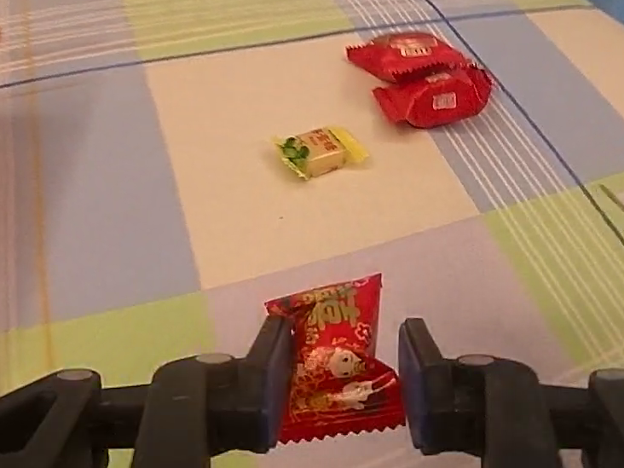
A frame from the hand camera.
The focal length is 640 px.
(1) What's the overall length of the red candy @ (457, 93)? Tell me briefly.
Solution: I'd say 6.6cm.
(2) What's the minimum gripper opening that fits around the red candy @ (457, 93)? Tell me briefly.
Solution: 3.0cm
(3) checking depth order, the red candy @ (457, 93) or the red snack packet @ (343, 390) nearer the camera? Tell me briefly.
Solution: It's the red snack packet.
